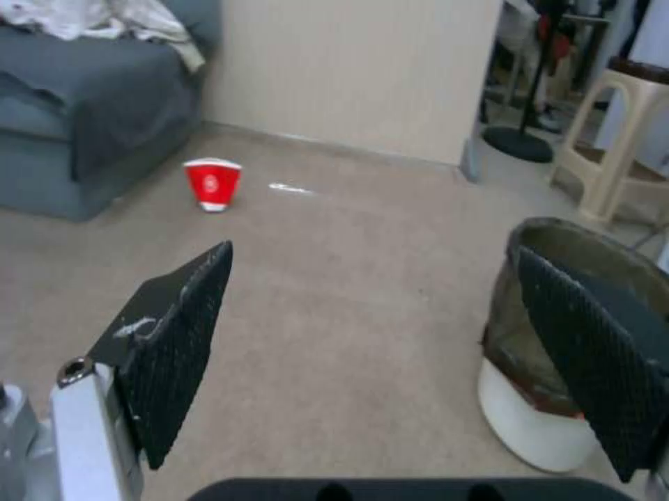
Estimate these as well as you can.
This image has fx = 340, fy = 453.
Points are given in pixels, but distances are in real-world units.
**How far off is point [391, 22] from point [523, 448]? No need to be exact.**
roughly 4 ft

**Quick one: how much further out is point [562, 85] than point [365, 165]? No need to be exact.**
roughly 6 ft

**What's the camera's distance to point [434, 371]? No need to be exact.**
roughly 2 ft

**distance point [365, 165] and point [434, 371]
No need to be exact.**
roughly 3 ft

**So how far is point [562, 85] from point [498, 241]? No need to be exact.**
roughly 10 ft

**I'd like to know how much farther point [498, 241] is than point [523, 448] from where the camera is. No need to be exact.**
roughly 2 ft

